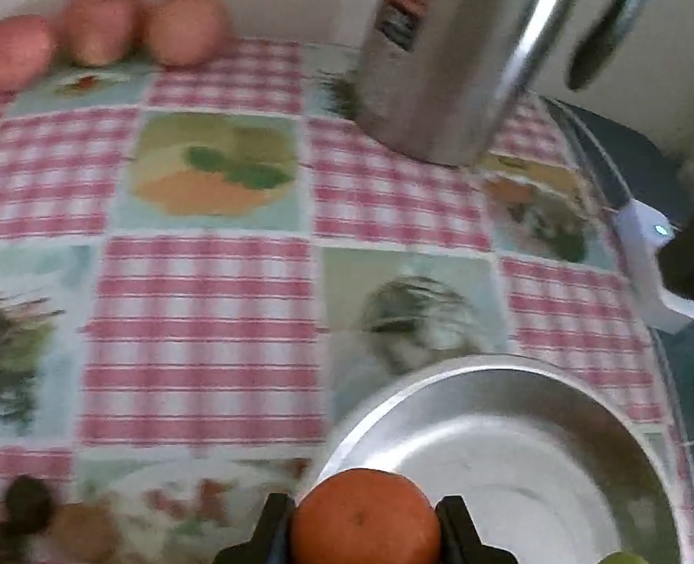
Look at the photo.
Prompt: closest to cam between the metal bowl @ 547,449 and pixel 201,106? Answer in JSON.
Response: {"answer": "metal bowl @ 547,449"}

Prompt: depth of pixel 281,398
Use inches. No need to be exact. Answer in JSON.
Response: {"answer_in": 9}

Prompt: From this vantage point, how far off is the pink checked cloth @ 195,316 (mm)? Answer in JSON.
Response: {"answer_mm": 242}

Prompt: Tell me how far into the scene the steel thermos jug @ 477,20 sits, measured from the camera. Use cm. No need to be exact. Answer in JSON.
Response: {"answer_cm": 26}

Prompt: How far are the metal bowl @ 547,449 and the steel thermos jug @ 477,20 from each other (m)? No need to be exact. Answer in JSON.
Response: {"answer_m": 0.26}

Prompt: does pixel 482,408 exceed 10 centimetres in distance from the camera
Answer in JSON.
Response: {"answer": true}

